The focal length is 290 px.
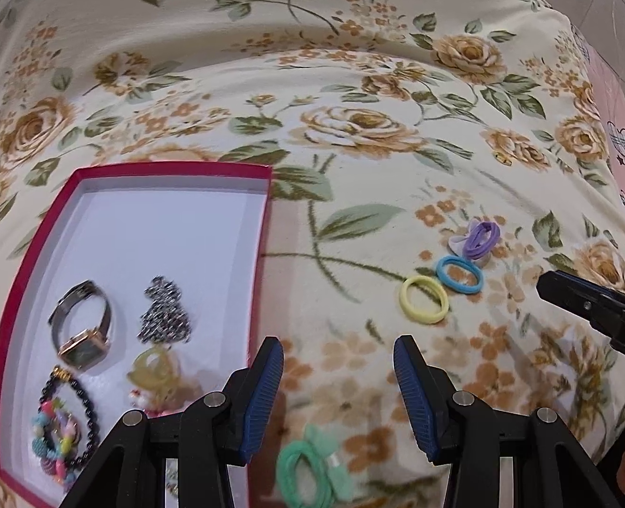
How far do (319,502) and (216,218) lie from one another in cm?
21.5

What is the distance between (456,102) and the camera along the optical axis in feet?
1.429

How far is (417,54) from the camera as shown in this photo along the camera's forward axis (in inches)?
18.16

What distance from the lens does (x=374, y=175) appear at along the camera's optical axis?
28.0 centimetres

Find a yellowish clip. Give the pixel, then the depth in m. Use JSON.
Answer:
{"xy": [154, 371], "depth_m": 0.127}

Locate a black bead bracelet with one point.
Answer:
(80, 414)

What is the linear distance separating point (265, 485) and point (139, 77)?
0.552 m

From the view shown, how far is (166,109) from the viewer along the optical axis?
341 mm

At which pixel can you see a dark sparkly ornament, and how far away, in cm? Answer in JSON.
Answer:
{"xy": [163, 312], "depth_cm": 17.6}

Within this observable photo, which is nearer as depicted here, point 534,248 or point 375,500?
point 375,500

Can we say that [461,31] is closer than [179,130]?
No

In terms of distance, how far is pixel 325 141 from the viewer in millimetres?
307

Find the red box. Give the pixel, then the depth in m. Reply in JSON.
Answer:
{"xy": [254, 275], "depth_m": 0.202}

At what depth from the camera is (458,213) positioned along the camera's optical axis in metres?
0.261

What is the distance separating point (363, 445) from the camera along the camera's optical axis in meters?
0.137

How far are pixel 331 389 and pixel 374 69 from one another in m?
0.506

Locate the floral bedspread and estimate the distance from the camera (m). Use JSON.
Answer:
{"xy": [357, 87], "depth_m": 0.405}

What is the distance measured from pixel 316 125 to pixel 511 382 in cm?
32.3

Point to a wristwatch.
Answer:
[83, 326]

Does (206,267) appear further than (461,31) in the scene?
No

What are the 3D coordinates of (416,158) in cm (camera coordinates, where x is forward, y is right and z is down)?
(30.0, 11.4, -10.8)

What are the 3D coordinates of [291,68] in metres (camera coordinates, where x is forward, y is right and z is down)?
(0.409, -0.041, -0.303)

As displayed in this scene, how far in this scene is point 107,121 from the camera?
0.328m
